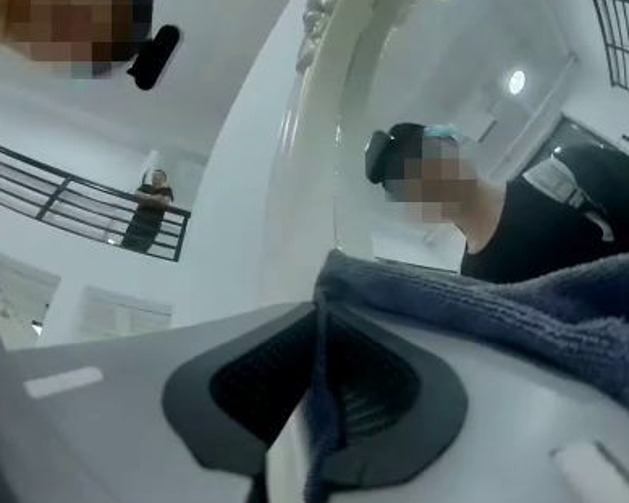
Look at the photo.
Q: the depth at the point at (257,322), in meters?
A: 0.094 meters
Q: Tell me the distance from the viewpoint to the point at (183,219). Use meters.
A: 2.819 meters
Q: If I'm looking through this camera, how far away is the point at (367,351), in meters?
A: 0.089 meters
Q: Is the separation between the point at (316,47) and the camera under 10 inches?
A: yes
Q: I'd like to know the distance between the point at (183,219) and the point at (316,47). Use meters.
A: 3.107 meters
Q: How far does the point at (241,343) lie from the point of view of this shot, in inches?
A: 3.2 inches
